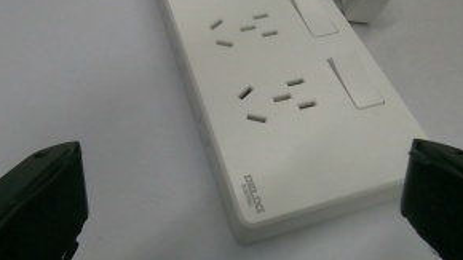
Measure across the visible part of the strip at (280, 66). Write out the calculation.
Actual size: about 8.7 cm
Opposite edges: (190, 95), (359, 41)
Apparent size = sqrt((359 - 190)^2 + (95 - 41)^2) = 177 px
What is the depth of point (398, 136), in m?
0.141
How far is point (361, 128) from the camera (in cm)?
14.3
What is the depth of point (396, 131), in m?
0.142
